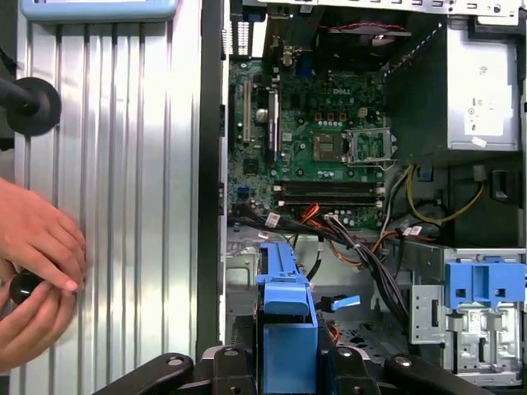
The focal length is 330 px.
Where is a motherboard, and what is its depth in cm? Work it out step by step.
Pixel: (311, 141)
Endpoints: (301, 213), (316, 76)
Apparent size = √((316 − 301)² + (213 − 76)²) = 138 px
Actual size ≈ 20.2 cm
Depth = focal length × actual size / apparent size = 330 × 20.2 / 138 = 48.3 cm
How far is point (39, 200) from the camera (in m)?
0.443
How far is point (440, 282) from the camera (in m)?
0.342
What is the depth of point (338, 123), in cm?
47.2
